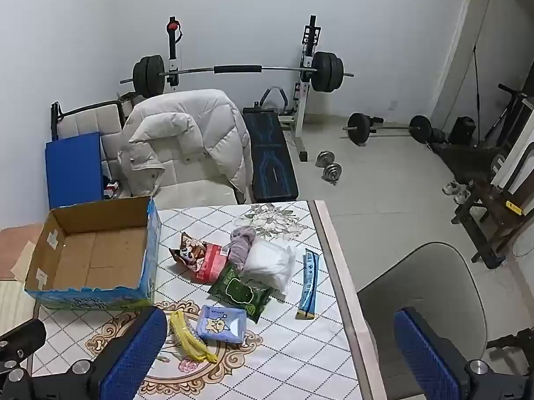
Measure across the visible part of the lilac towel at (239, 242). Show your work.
Real span ~ 9.0 cm
Edges: (232, 262), (246, 226)
Span in pixels = sqrt((246 - 232)**2 + (262 - 226)**2) = 39 px
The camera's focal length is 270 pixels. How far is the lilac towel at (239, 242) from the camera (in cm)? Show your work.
Depth = focal length * real span / span in pixels = 270 * 9.0 / 39 = 62.3 cm
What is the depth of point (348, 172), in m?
2.023
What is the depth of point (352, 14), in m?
1.600
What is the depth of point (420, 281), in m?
0.631
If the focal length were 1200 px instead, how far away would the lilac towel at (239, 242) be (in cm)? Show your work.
Depth = focal length * real span / span in pixels = 1200 * 9.0 / 39 = 276.9 cm
